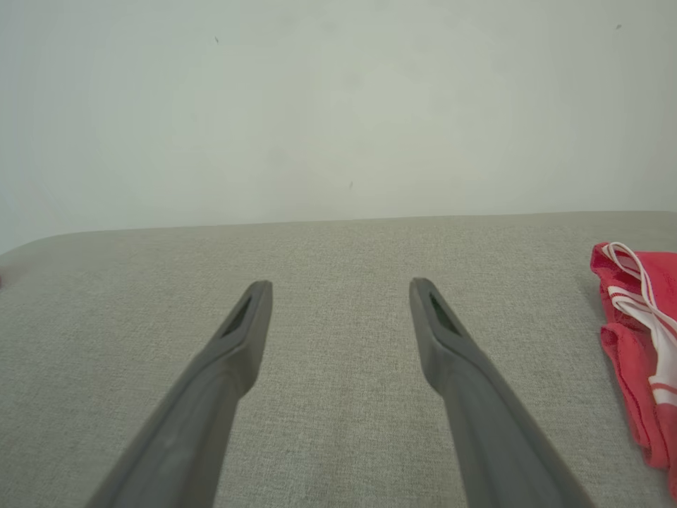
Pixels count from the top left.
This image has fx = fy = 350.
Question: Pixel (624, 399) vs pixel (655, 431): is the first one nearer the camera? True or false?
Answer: False

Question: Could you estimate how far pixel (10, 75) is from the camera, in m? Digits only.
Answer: 0.67

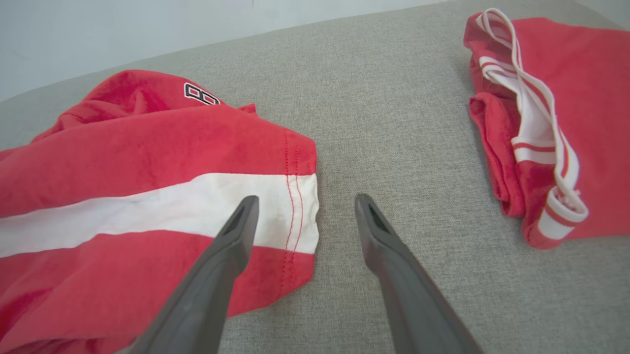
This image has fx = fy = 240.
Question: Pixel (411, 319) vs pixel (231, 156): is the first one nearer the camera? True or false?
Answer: True

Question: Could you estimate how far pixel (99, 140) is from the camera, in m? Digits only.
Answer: 0.13

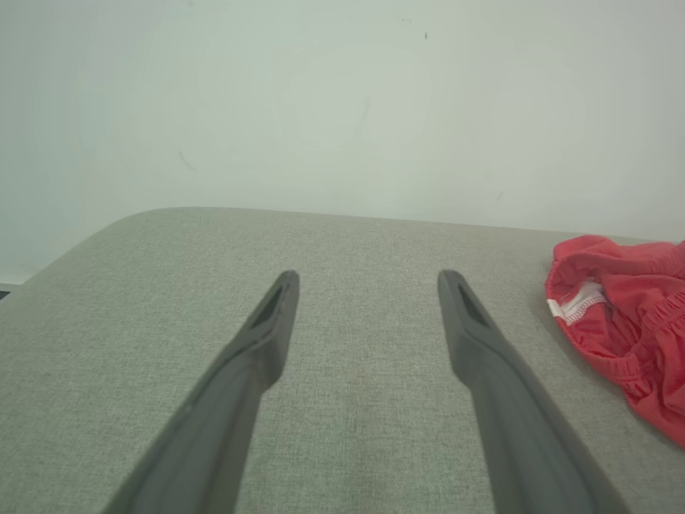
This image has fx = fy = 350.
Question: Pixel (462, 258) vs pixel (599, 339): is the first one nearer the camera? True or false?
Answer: False

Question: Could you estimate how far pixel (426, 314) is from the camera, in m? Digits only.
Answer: 0.29

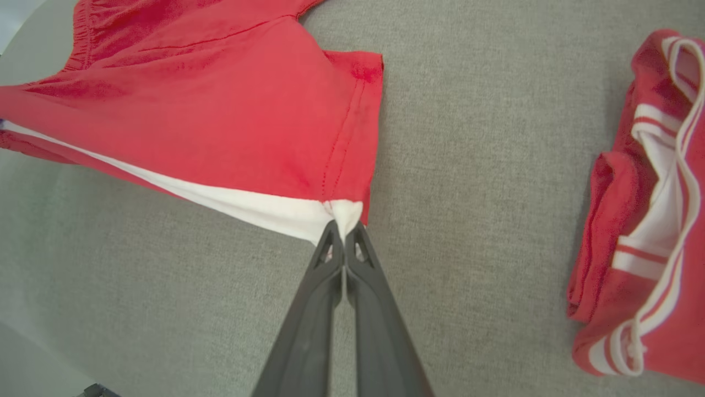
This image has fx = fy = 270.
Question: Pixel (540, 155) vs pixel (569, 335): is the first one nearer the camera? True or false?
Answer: False

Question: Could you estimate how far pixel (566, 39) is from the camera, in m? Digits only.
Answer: 0.18

